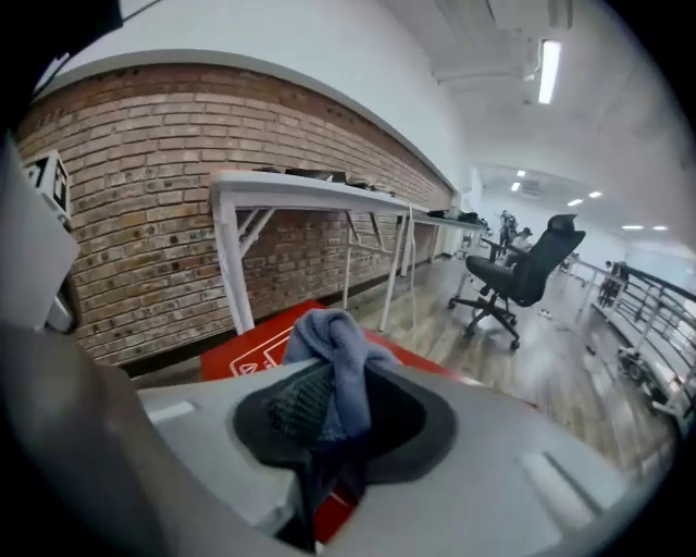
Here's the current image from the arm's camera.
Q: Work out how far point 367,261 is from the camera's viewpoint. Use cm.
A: The depth is 149.9 cm.
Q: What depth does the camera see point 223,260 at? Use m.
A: Around 0.501 m.
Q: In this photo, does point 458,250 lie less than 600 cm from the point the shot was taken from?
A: Yes.
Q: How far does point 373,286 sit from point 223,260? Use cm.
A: Around 136.1 cm, point to point.
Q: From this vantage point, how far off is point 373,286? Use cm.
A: Approximately 166.0 cm.
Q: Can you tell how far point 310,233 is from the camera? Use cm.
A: Maybe 99.2 cm.
